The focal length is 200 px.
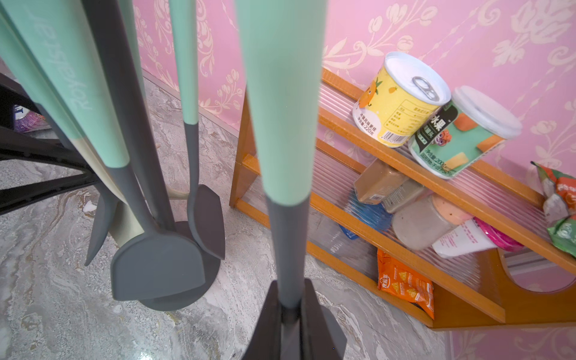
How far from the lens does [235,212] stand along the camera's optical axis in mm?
441

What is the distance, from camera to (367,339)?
383 mm

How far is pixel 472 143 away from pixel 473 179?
0.089 metres

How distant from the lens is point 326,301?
0.399 meters

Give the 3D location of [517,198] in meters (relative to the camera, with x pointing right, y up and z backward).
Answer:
(0.294, -0.027, -0.258)

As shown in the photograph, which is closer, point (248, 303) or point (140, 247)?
point (140, 247)

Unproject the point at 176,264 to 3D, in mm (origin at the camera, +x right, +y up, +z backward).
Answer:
(-130, -94, -233)

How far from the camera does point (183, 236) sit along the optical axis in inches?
8.80

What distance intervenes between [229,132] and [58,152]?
1.430ft

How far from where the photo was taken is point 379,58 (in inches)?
13.33

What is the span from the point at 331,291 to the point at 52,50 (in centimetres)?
46.3

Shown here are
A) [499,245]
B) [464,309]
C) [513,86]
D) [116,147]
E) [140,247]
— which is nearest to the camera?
[116,147]

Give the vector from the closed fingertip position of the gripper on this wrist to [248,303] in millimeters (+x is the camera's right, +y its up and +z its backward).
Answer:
(-70, -158, -260)

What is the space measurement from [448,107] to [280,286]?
0.234m

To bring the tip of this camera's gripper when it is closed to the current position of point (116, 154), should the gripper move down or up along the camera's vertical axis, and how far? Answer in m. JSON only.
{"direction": "up", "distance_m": 0.061}

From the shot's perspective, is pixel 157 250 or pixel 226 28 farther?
pixel 226 28

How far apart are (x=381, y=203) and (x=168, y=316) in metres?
0.394

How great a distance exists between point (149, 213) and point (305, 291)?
0.154 m

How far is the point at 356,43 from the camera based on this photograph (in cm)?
34.1

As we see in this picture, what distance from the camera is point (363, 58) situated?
1.145ft

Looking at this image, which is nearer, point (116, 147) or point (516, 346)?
point (116, 147)

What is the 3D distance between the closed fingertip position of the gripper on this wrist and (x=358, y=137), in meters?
0.172

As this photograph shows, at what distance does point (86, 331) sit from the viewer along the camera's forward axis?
27.8 cm

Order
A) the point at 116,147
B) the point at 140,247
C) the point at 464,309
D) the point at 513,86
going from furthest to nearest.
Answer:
the point at 464,309 → the point at 513,86 → the point at 140,247 → the point at 116,147

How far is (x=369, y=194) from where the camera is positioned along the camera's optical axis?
0.336 meters

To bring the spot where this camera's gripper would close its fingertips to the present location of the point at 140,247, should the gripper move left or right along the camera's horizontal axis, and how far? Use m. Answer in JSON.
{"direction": "left", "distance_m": 0.154}

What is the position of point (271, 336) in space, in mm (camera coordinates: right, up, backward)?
(-5, -47, -63)
